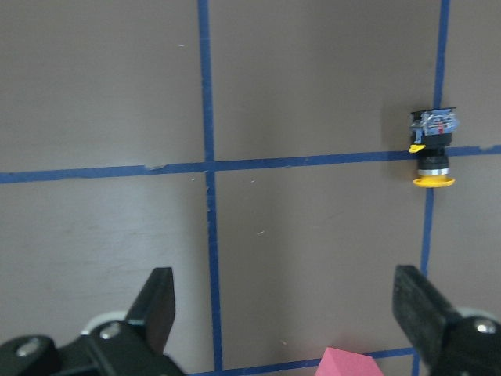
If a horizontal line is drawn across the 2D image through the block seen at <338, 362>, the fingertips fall above it.
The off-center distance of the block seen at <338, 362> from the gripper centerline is 7.4 centimeters right.
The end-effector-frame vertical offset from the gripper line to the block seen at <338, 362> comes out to 20.3 centimeters down.
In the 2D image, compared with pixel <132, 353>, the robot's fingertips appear higher.
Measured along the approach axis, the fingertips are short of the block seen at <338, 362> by 21.2 centimeters.
